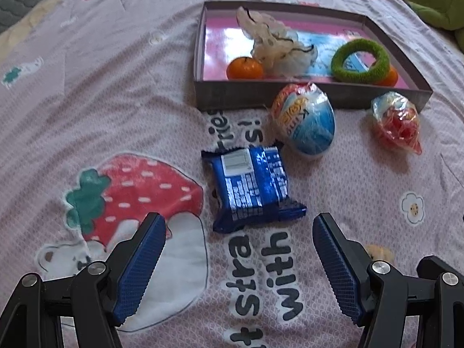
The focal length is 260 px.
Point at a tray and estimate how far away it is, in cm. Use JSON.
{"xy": [307, 88], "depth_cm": 20.3}
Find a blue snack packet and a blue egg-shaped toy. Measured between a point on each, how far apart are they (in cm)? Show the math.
Blue snack packet: at (252, 186), depth: about 17.7 cm
Blue egg-shaped toy: at (305, 121), depth: about 18.8 cm
Difference in the image plane: about 6.3 cm
Depth difference = 18.8 - 17.7 = 1.1 cm
Total distance = sqrt(difference in the image plane^2 + depth difference^2) = sqrt(6.3^2 + 1.1^2) = 6.4 cm
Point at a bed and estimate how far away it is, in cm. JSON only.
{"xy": [39, 114], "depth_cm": 23.0}
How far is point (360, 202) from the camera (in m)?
0.197
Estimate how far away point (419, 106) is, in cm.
27.6
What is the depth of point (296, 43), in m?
0.280
